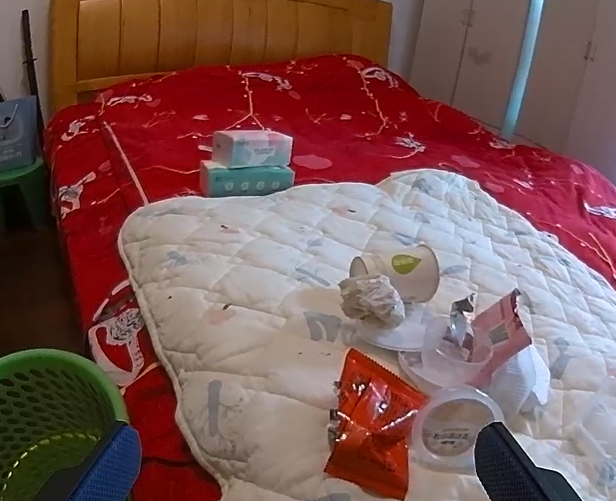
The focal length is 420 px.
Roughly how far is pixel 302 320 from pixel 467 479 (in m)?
0.212

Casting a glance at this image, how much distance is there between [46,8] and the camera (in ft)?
4.243

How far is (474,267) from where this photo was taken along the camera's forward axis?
580 mm

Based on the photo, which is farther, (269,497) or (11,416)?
(11,416)

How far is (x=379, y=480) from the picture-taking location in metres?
0.251

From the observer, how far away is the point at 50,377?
0.427 m

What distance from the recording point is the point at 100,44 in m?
1.432

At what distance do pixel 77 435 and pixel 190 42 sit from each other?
1.675 m

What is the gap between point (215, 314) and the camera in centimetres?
39.5

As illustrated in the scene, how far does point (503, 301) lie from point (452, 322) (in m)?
0.059

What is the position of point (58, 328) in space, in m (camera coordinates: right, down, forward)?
(-0.751, 0.211, 1.073)

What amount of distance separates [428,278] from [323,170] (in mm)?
487

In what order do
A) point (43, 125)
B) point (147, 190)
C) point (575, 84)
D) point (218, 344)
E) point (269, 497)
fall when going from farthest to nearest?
1. point (575, 84)
2. point (43, 125)
3. point (147, 190)
4. point (218, 344)
5. point (269, 497)

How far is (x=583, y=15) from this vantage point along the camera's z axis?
148.2 cm

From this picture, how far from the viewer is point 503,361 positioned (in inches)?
12.52

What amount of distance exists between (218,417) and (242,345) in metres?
0.074

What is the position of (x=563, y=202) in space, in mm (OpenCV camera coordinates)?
(771, -170, 1093)

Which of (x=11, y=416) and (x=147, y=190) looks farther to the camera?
(x=147, y=190)

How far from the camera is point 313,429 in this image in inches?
11.43

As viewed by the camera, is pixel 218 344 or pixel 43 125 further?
pixel 43 125

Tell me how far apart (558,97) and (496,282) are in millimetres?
1788

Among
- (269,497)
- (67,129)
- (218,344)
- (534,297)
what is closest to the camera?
(269,497)

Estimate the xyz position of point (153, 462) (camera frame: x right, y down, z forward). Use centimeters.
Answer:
(-14.5, 19.1, 32.9)
